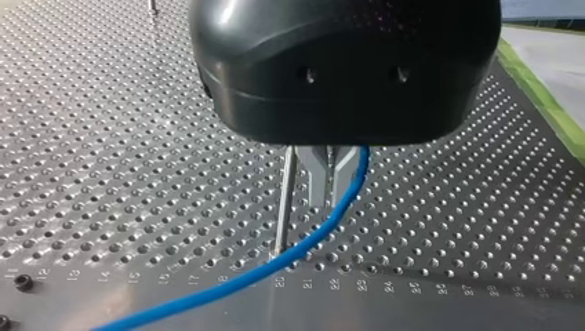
Give the pixel coordinates of a thin post.
=> x=284, y=200
Can the camera see the perforated table right now? (Y/N)
=> Y
Find the depth of the surface at x=385, y=268. I need it in centimeters. A rough figure will do. Don't use digits.
=> thirty-two centimetres
